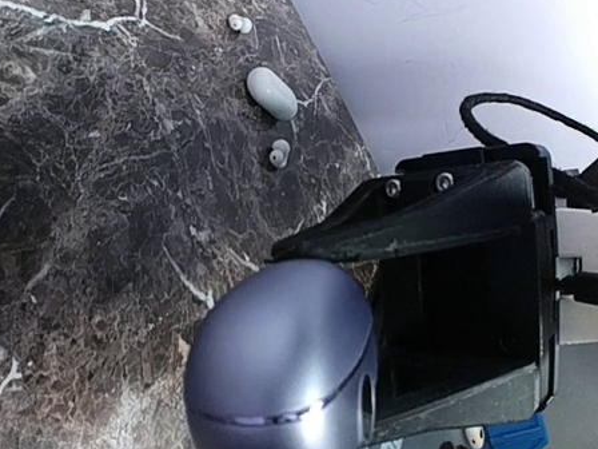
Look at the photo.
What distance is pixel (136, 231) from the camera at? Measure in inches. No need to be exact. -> About 10 inches.
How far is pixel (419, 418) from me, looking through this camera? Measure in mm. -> About 113 millimetres.
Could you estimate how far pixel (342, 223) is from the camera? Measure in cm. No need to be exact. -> About 14 centimetres.
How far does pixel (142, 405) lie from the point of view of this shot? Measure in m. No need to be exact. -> About 0.21 metres.
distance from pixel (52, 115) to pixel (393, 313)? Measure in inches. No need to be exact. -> About 8 inches.
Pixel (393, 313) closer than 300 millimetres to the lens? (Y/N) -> Y.
